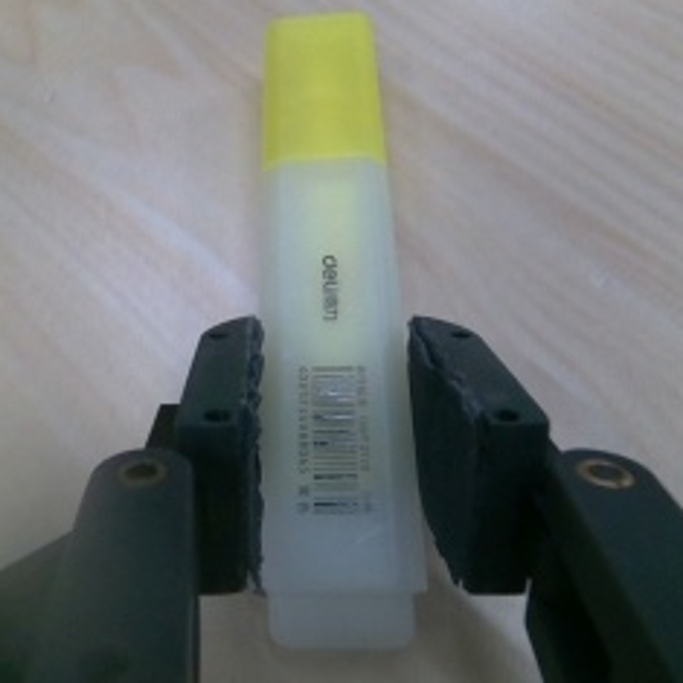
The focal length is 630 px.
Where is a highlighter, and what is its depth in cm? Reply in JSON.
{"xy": [341, 515], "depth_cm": 8.5}
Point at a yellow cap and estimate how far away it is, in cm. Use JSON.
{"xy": [324, 100], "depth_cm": 12.4}
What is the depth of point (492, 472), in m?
0.071
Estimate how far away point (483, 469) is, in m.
0.071
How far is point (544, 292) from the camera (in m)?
0.123
